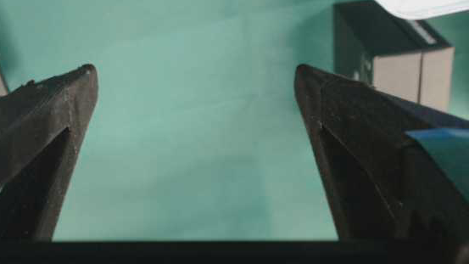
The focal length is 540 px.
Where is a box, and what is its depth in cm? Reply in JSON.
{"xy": [396, 55], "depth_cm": 34.2}
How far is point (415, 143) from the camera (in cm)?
9.7
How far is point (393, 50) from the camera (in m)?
0.35
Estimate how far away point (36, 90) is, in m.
0.13
